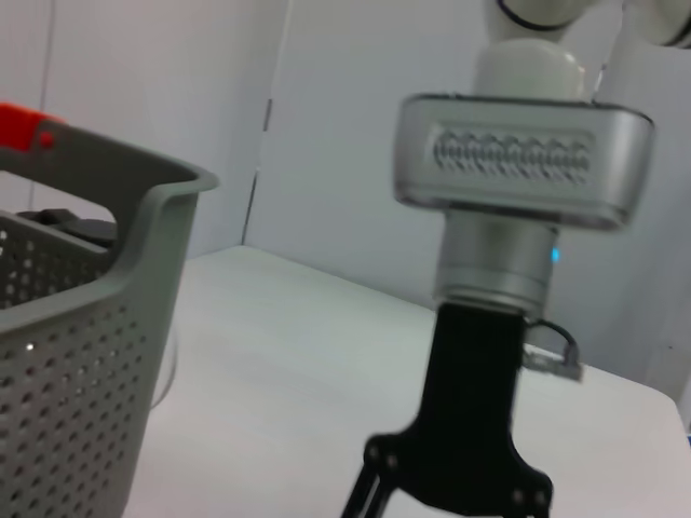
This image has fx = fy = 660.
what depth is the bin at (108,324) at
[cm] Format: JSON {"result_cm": 26.7}
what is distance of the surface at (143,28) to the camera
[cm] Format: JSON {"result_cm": 61.2}
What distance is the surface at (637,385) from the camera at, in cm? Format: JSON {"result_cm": 74.4}
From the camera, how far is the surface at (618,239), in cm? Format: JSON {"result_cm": 79.6}
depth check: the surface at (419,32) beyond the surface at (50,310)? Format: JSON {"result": true}
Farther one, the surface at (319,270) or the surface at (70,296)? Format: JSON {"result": "surface at (319,270)"}
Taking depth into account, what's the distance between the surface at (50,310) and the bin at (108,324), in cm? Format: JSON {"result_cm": 4.5}
